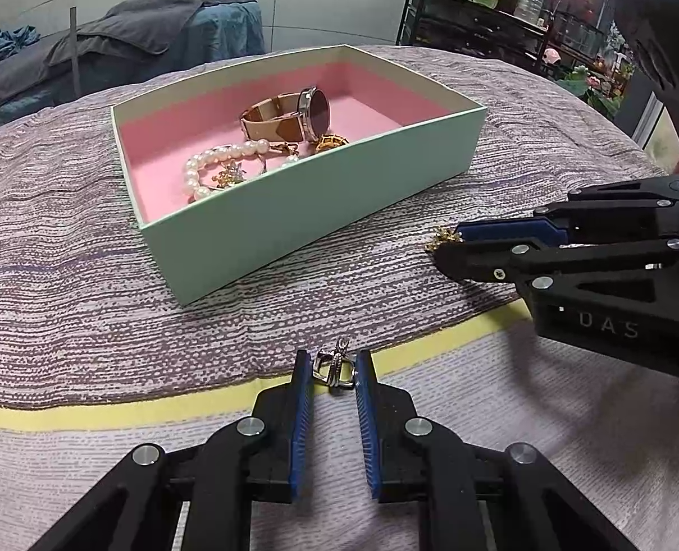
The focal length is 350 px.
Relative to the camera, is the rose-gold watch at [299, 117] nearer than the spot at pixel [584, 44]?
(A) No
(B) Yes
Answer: (B)
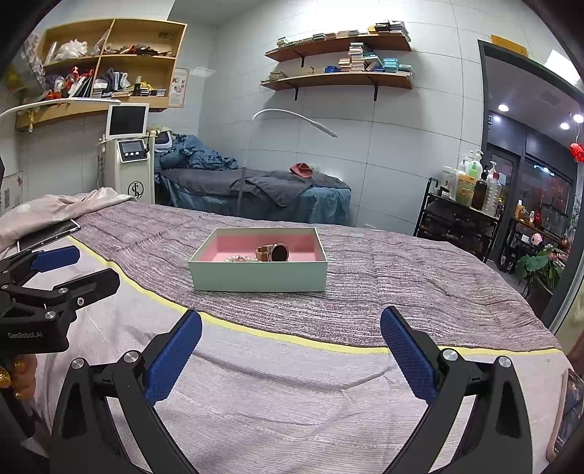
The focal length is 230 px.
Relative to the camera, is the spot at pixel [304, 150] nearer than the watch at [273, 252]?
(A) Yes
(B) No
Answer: (B)
